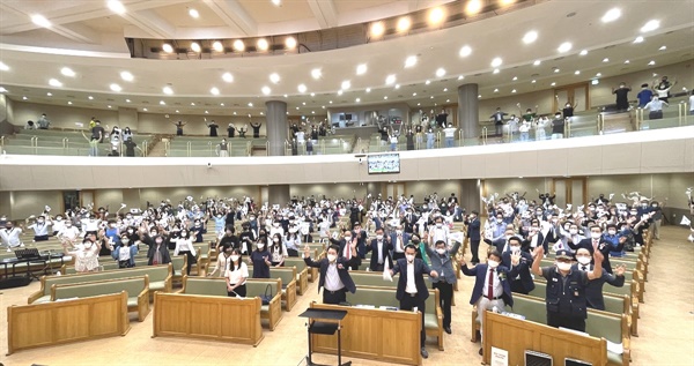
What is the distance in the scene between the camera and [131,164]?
18391mm

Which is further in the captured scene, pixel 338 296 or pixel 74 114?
pixel 74 114

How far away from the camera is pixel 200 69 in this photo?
1573 cm

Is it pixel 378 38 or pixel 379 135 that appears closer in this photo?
pixel 378 38

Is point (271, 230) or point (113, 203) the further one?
point (113, 203)

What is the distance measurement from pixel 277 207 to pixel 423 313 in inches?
550

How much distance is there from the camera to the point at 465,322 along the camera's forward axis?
636 cm

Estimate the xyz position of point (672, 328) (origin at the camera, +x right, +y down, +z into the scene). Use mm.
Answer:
(5831, 2610, 5805)

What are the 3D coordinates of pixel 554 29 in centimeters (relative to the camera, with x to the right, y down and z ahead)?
(790, -585, 1233)

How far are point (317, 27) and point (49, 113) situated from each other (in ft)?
72.8

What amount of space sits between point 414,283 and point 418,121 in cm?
2223

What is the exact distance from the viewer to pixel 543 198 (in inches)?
696

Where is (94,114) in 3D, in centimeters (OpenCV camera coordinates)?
(-1921, -519, 2464)

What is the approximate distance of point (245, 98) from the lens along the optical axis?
21.6 metres

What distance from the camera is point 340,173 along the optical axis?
20281 mm

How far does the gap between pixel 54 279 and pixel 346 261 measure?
6.39m

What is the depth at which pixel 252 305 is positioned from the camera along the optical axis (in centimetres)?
571

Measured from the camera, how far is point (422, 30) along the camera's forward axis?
12.3 m

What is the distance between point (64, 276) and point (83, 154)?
13687 mm

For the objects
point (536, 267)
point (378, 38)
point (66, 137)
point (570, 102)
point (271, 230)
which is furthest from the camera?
point (570, 102)

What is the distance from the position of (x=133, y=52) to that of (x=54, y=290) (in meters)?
11.5

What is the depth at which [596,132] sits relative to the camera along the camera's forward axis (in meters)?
14.4

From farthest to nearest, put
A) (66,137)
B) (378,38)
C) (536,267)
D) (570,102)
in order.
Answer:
(570,102), (66,137), (378,38), (536,267)
